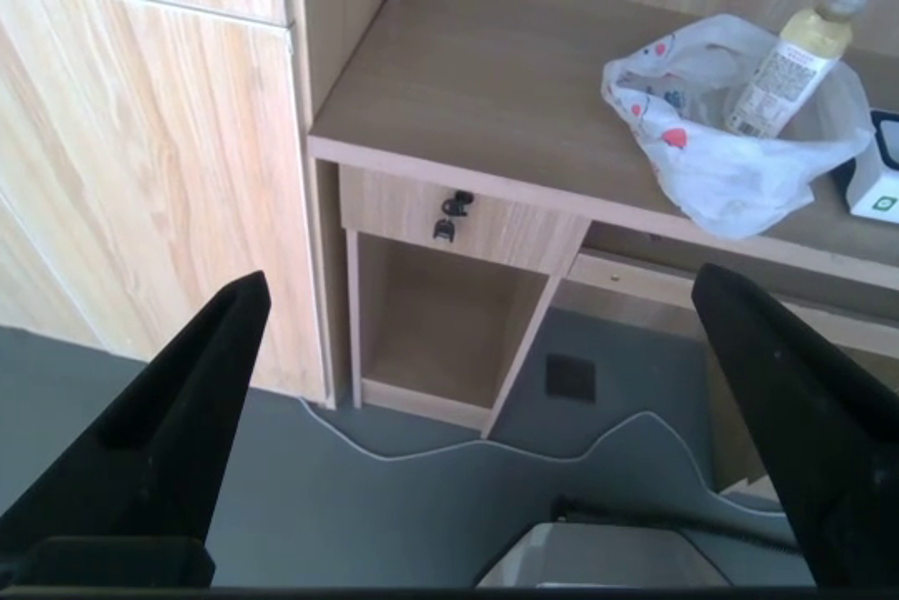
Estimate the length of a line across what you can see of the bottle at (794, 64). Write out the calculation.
Real size ≈ 6.0 cm
Edge pixels: (773, 50), (820, 81)
Size in pixels = √((820 - 773)² + (81 - 50)²) = 56 px
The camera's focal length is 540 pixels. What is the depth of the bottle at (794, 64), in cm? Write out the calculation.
Distance from the camera = focal length × real size / size in pixels = 540 × 6.0 / 56 = 57.9 cm
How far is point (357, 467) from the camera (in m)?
1.08
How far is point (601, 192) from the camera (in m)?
0.58
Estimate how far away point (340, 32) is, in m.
0.60
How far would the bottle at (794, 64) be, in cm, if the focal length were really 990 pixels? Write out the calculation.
Distance from the camera = focal length × real size / size in pixels = 990 × 6.0 / 56 = 106.1 cm
